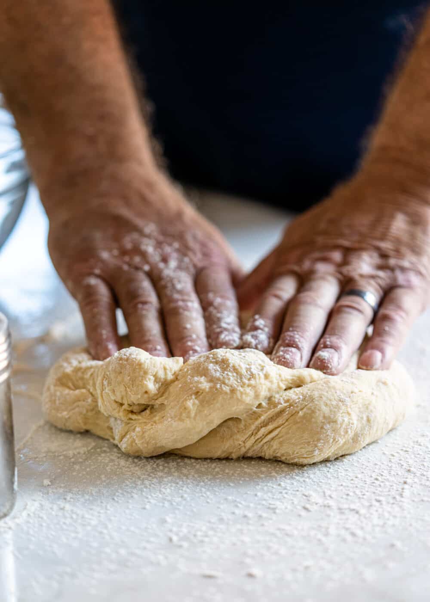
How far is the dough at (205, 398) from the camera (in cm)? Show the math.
Edge pixels: (44, 393), (410, 409)
Real size ≈ 20.7 cm
Size in the image = √((410 − 44)² + (409 − 393)²) = 366 px
Focal length ≈ 1130 px
Depth = focal length × real size / size in the image = 1130 × 20.7 / 366 = 63.9 cm
